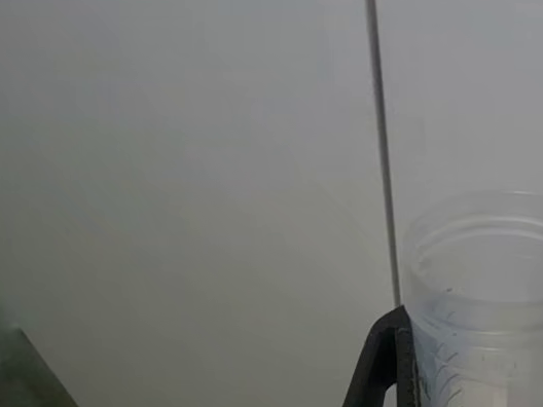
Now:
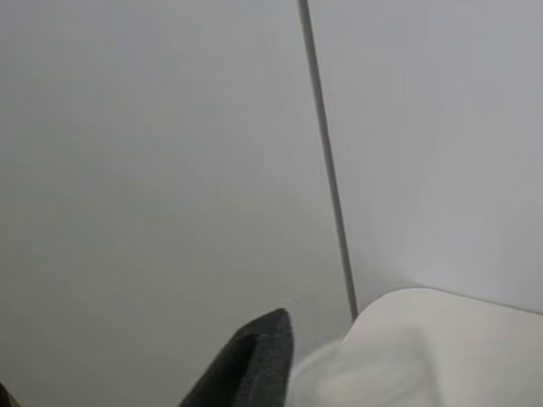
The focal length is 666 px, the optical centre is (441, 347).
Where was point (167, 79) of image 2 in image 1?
[265, 193]
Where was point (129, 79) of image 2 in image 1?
[231, 187]
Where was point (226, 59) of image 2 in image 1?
[320, 187]
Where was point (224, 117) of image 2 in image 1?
[312, 227]
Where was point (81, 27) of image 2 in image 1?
[195, 145]
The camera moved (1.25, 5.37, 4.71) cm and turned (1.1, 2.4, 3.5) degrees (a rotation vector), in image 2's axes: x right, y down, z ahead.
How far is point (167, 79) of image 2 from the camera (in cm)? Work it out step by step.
In image 1: (265, 193)
Lens distortion: small
With the camera's turn undone = (265, 193) rotated by (-1.1, -2.4, -3.5) degrees = (227, 217)
Shift in y = 217 - 79 = 138 px
Pixels from centre = 217 - 347 = -130 px
Depth = (focal length · move down - pixels from centre · move ahead) / shift = (666 · 5.37 - (-130) · 4.71) / 138 = (3576.42 - (-612.3)) / 138 = 4188.72 / 138 = 30.4 cm
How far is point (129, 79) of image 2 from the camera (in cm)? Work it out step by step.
In image 1: (231, 187)
Lens distortion: small
With the camera's turn undone = (231, 187) rotated by (-1.1, -2.4, -3.5) degrees = (192, 212)
Shift in y = 212 - 79 = 133 px
Pixels from centre = 212 - 347 = -135 px
Depth = (focal length · move down - pixels from centre · move ahead) / shift = (666 · 5.37 - (-135) · 4.71) / 133 = (3576.42 - (-635.85)) / 133 = 4212.27 / 133 = 31.7 cm
